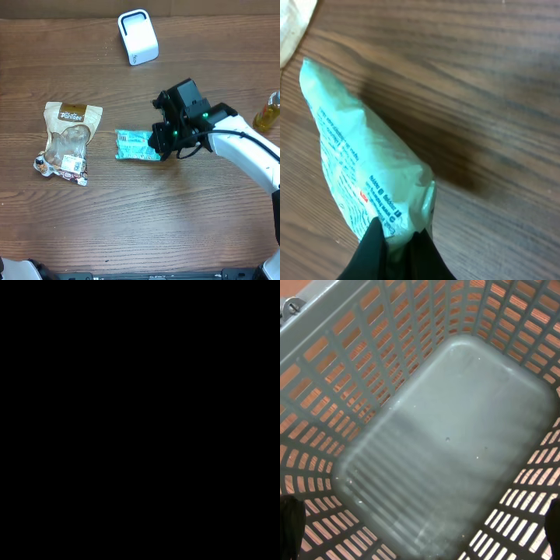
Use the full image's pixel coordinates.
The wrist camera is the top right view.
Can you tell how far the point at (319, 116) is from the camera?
4.9 inches.
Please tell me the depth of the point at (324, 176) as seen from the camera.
8.2 inches.
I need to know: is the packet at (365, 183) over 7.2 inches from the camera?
No.
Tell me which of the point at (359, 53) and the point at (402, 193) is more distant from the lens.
The point at (359, 53).
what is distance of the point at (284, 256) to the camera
9.7 inches.
